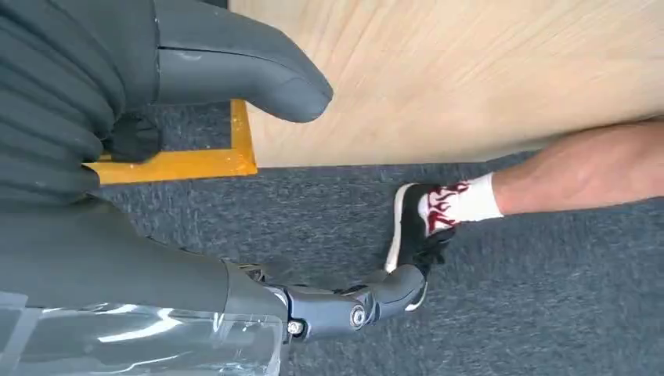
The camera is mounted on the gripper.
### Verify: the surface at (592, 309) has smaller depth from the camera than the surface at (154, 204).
No.

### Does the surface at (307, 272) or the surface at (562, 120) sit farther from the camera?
The surface at (307, 272).

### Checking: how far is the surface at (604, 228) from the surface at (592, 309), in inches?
9.0 inches.

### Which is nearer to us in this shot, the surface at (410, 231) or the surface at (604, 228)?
The surface at (410, 231).

